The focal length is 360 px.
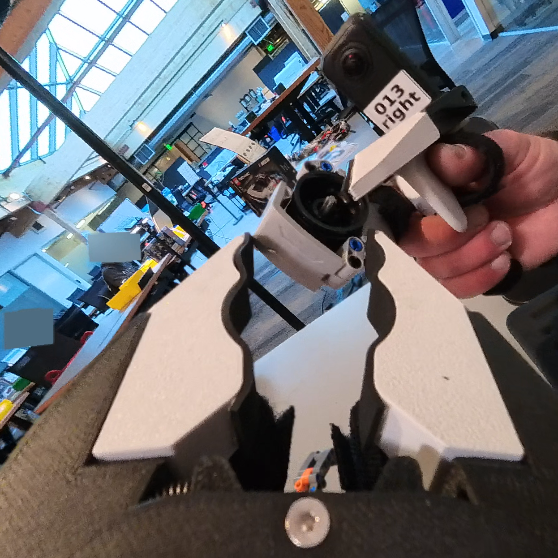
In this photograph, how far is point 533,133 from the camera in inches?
73.50

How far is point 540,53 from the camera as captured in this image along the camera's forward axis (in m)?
2.428

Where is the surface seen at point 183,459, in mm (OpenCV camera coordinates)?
(-16, 31, 66)

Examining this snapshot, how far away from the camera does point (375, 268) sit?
11.4cm

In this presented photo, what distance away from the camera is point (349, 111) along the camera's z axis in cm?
220.1

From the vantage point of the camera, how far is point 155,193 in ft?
4.849

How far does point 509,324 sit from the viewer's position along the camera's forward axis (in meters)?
0.344

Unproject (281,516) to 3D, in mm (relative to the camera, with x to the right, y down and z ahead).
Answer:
(1, 33, 51)

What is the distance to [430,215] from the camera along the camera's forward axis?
0.210 meters

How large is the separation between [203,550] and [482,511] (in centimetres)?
3.8

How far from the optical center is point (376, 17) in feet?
6.743

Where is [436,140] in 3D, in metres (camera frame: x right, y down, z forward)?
(0.080, -0.070, 0.173)

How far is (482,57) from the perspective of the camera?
3227mm
